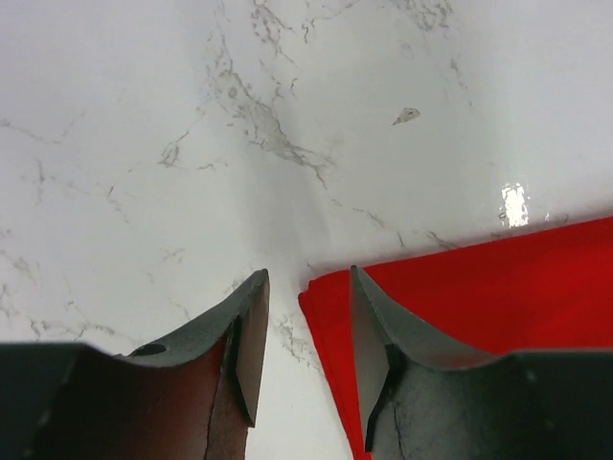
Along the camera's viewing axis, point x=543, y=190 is 163 millimeters out.
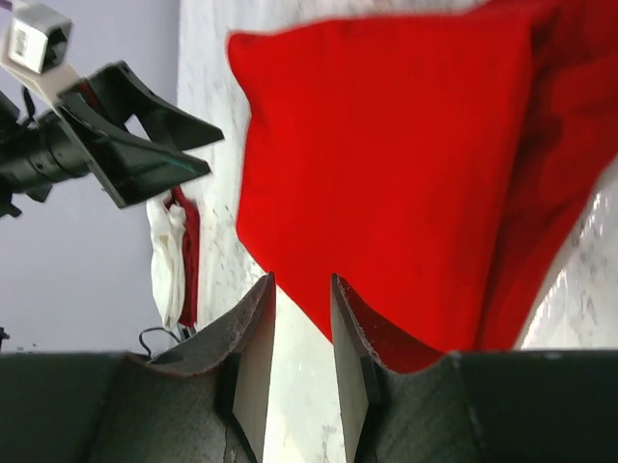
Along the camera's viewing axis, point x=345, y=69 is 230 millimeters out.
